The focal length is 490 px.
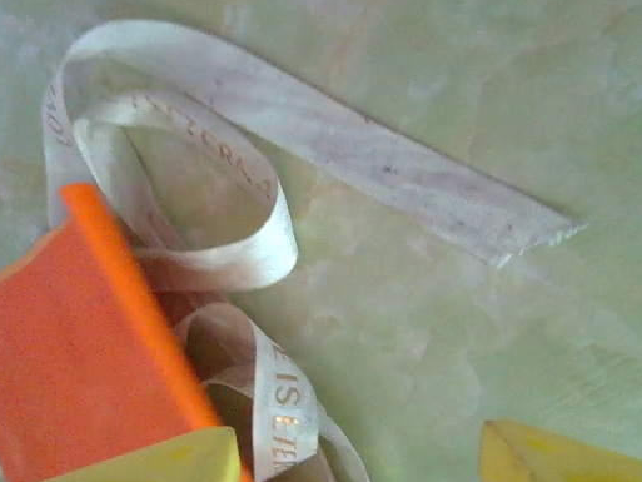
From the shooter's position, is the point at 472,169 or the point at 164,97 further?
the point at 164,97

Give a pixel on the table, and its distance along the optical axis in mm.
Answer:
(547, 105), 136 mm

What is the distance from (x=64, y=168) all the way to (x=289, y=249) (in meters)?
0.132

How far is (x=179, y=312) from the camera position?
0.228 m

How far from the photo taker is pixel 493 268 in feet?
0.500

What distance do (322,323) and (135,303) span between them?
0.082 meters

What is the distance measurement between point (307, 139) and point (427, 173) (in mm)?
47

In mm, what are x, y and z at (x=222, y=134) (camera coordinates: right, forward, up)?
(-39, 197, 42)

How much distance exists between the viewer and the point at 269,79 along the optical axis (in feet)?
0.593

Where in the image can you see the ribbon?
(359, 152)

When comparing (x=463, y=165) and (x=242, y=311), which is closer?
(x=463, y=165)

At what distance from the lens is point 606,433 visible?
144mm

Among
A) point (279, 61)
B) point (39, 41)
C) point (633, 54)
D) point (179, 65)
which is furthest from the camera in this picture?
point (39, 41)

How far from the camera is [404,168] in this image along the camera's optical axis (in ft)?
0.529

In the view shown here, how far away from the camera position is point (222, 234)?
0.679ft

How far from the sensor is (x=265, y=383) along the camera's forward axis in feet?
0.598

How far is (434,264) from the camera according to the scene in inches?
6.39

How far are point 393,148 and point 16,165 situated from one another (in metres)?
0.217

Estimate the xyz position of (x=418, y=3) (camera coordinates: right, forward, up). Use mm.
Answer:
(30, 149, 73)
